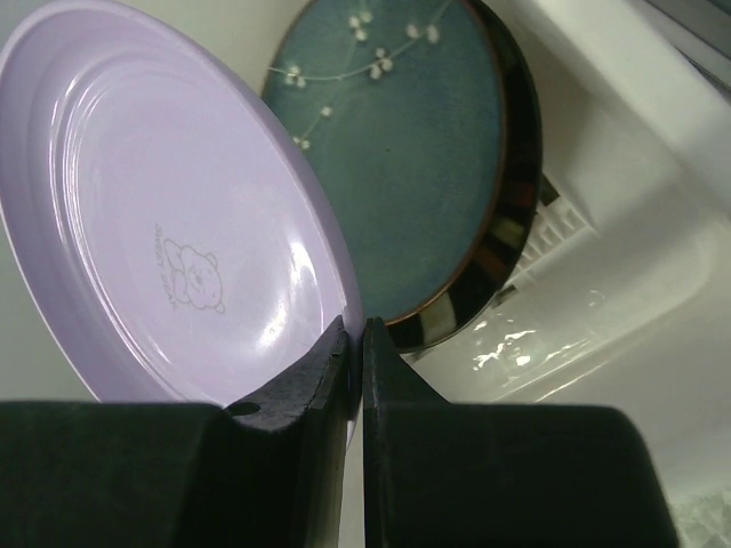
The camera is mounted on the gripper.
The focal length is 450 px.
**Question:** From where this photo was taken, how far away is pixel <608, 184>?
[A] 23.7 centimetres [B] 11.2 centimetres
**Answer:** A

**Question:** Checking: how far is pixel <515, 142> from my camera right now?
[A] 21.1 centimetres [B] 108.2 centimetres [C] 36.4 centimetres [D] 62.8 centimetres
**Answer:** A

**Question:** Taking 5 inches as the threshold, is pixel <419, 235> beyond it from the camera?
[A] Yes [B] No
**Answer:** A

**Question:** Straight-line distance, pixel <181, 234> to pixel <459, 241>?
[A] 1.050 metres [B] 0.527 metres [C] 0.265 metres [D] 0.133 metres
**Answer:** D

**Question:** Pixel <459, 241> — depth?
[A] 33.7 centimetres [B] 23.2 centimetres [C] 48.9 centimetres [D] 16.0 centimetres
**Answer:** B

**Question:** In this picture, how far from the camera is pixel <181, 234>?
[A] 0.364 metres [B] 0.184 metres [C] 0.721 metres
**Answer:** B

